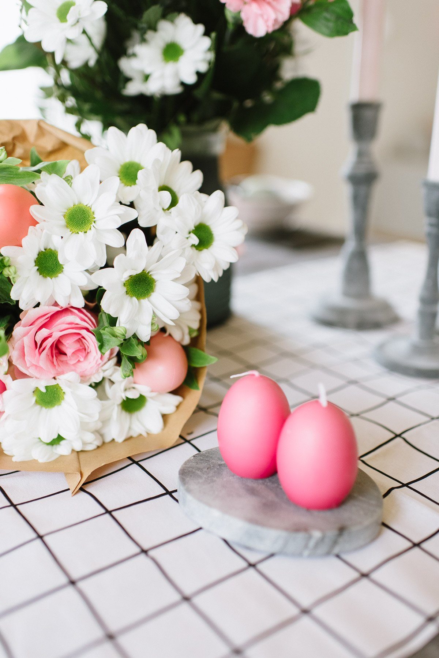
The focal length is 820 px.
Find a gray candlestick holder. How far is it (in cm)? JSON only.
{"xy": [355, 245], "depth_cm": 74.7}
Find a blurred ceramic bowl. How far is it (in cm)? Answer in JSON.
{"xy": [266, 199], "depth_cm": 96.5}
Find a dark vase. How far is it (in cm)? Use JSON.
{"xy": [209, 165], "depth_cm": 65.8}
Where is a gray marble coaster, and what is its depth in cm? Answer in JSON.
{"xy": [275, 511], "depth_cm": 42.9}
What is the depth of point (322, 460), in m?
0.419
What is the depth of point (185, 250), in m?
0.479
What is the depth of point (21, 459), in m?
0.477
